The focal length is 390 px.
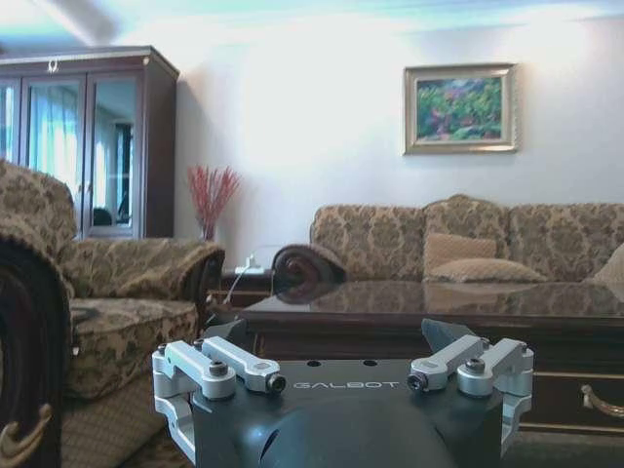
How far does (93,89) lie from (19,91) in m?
0.59

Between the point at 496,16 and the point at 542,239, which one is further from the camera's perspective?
the point at 496,16

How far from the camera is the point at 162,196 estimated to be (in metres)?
2.89

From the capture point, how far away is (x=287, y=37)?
3031 millimetres

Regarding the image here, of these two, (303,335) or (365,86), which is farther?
(365,86)

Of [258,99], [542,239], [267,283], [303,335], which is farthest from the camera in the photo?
[258,99]

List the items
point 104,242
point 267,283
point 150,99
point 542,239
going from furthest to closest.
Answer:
point 150,99 → point 542,239 → point 267,283 → point 104,242

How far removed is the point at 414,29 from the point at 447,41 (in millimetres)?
259

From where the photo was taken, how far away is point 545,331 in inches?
25.98

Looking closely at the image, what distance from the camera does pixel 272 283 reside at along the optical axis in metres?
2.04

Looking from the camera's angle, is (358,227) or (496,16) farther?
(496,16)

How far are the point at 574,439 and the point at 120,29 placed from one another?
392.8 cm

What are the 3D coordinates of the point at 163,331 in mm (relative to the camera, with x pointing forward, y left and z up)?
(1106, 433, -265)

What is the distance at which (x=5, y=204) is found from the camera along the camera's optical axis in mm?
1321

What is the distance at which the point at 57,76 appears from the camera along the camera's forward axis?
278.6 centimetres

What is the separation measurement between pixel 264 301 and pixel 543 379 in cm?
56.1

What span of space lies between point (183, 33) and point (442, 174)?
237.9 centimetres

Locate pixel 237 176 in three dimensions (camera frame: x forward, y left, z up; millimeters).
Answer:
(3018, 595, 491)

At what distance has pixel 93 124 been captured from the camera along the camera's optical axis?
2.74 meters

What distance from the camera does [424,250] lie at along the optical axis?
243.6cm

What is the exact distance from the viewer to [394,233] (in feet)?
8.29

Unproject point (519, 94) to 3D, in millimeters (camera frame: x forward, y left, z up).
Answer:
(2770, -1499, 1058)

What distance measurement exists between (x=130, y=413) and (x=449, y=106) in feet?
9.01
